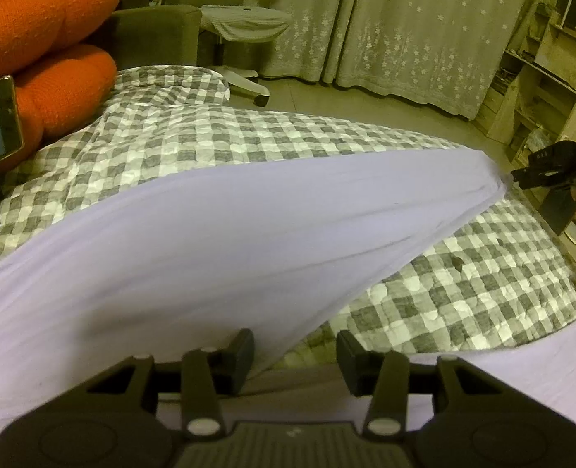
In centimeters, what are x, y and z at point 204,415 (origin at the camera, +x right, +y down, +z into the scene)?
(-2.0, 4.3, 6.3)

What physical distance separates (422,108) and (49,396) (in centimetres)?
229.3

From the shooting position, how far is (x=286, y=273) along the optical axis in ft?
0.642

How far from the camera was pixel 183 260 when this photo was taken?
18.8 cm

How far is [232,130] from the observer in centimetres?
32.1

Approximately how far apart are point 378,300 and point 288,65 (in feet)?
5.818

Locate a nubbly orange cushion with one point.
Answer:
(49, 47)

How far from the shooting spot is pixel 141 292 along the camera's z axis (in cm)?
16.7

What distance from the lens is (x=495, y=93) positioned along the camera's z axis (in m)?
1.695

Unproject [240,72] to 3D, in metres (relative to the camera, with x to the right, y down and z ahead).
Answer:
(-0.248, -0.856, 1.463)

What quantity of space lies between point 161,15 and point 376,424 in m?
0.614

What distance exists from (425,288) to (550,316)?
0.157 meters

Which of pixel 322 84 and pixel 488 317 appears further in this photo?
pixel 322 84

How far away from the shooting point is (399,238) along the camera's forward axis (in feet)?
0.791

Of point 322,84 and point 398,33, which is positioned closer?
point 398,33

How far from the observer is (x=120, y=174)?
240 millimetres

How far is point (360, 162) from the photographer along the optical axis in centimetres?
31.3
